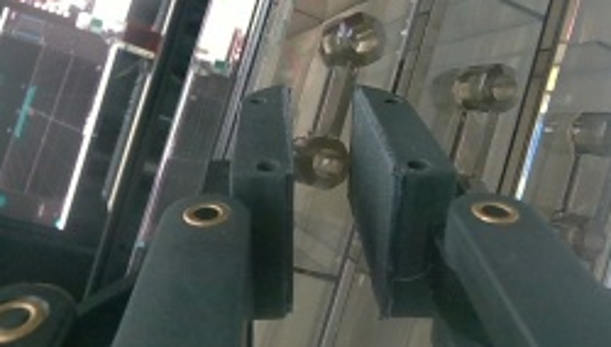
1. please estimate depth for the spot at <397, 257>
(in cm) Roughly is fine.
8 centimetres
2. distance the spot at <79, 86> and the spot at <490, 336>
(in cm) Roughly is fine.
149 centimetres
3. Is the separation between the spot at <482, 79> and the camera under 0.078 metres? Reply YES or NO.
NO
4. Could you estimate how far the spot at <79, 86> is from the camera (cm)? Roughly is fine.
139 centimetres
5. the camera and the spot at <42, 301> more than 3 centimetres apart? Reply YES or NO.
YES
